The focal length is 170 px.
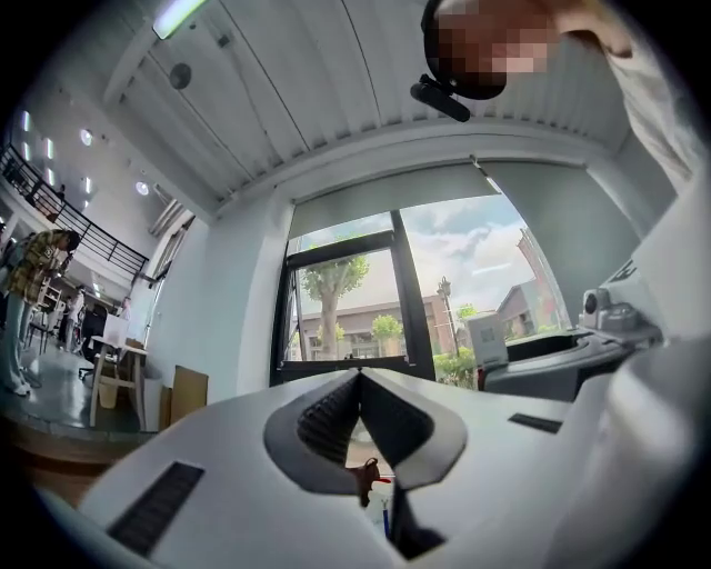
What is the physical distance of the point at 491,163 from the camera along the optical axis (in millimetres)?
1013

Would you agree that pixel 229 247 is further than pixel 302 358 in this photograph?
Yes

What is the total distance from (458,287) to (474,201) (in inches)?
27.94

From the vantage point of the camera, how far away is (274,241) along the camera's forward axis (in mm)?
1181

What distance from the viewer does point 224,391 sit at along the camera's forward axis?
0.68 metres

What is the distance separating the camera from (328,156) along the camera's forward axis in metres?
1.22

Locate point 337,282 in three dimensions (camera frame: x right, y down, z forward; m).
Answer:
(-0.132, -0.022, 1.147)

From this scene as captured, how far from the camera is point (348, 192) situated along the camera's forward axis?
4.307ft

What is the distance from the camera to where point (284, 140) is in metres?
1.18

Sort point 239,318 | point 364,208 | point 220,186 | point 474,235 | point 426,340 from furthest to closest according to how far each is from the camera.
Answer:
point 220,186
point 364,208
point 474,235
point 239,318
point 426,340

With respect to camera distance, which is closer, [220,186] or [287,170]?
[287,170]

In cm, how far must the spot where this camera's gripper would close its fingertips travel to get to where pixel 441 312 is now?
86.2

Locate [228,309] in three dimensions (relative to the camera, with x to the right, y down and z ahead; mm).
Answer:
(-804, 148, 899)

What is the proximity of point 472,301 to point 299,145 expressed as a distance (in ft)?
6.14

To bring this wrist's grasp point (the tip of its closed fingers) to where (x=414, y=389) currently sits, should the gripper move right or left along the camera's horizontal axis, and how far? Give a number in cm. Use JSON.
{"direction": "right", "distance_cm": 2.2}

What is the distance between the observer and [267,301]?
3.346 feet

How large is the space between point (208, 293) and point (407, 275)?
4.749ft

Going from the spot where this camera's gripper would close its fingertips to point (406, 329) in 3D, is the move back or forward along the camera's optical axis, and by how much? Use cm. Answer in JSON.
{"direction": "forward", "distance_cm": 71.4}

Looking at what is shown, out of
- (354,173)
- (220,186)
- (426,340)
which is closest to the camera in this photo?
(426,340)

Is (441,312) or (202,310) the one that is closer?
(441,312)

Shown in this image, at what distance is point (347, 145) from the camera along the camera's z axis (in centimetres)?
114.7

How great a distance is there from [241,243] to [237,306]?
552 millimetres

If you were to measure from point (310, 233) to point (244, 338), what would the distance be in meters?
0.95

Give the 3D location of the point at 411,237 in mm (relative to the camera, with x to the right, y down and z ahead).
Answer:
(366, -323, 1055)

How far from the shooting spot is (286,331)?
3.503 ft

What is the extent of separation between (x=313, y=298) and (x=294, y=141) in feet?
4.73

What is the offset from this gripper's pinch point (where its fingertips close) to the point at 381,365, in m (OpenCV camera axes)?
(0.119, 0.343, 0.677)
